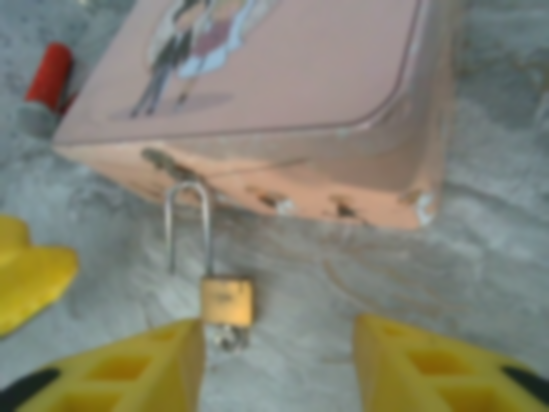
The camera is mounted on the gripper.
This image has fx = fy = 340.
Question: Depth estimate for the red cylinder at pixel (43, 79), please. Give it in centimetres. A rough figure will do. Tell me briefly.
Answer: Looks like 52 cm.

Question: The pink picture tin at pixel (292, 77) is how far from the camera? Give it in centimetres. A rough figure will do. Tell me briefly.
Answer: About 13 cm from the camera.

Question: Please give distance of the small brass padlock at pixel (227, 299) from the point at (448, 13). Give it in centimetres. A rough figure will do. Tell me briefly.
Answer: roughly 17 cm

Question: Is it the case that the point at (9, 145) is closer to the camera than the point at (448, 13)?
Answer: No

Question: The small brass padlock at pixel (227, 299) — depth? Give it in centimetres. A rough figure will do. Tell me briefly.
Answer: The camera is 18 cm from the small brass padlock at pixel (227, 299).

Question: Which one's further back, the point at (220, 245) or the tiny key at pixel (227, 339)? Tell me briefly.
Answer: The point at (220, 245) sits farther back.

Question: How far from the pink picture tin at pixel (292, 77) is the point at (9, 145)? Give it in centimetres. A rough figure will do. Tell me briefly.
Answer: They're about 64 cm apart.

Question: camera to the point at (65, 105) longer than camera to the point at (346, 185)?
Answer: Yes

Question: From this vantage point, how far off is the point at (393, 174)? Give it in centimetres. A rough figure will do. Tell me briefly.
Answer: Looks like 12 cm.

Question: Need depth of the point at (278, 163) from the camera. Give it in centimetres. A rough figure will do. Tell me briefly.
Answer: It's about 14 cm away.

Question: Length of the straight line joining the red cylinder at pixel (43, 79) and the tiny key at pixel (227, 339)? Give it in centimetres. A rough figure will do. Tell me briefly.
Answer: Looks like 54 cm.

